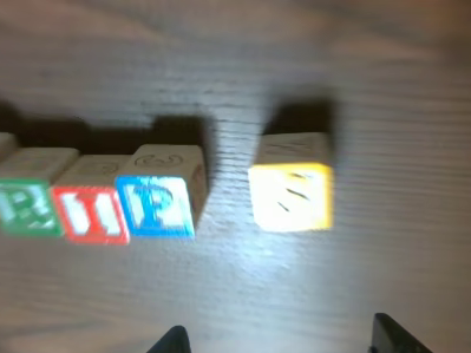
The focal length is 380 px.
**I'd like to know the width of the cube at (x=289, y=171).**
Somewhere near 1.3 inches.

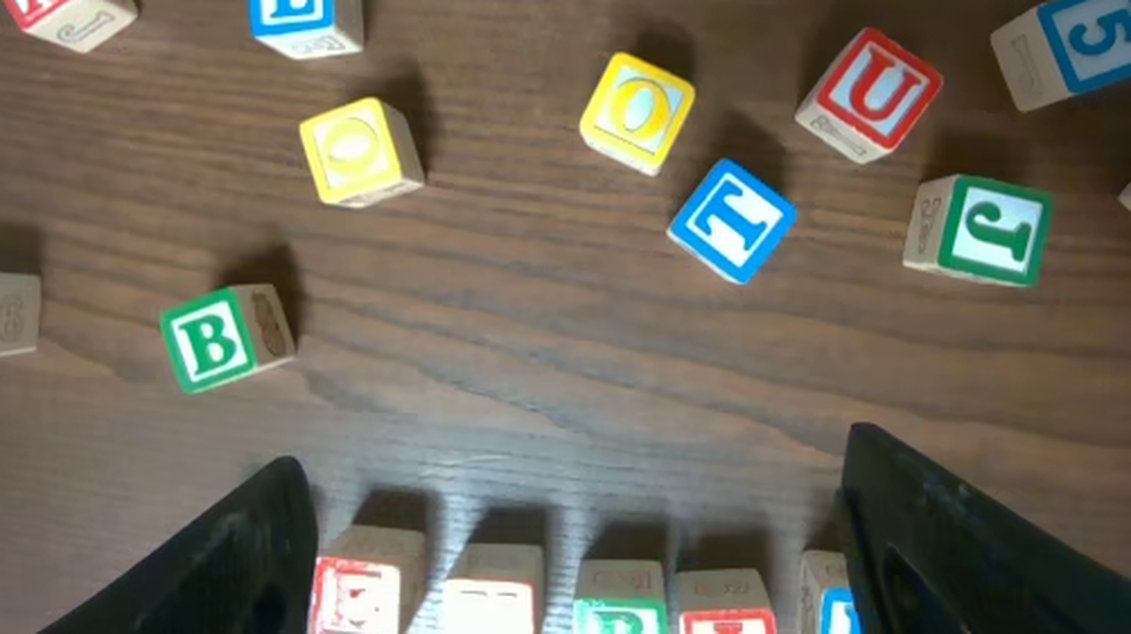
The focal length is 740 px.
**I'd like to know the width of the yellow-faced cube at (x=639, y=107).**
Somewhere near 1.2 inches.

